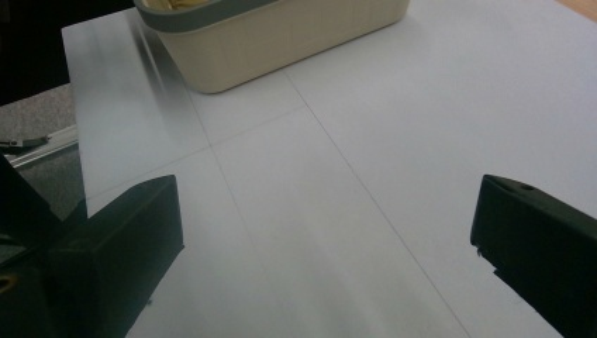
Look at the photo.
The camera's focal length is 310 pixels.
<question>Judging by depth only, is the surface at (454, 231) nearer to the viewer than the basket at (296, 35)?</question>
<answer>yes</answer>
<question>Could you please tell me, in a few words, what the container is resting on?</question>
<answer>A white surface.</answer>
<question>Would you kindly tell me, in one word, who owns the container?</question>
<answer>Unknown</answer>
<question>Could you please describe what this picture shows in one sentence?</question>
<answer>Two dark gripper fingers reach over a white surface marked with thin lines, with a cream-coloured container with a grey rim at the top edge of the view.</answer>
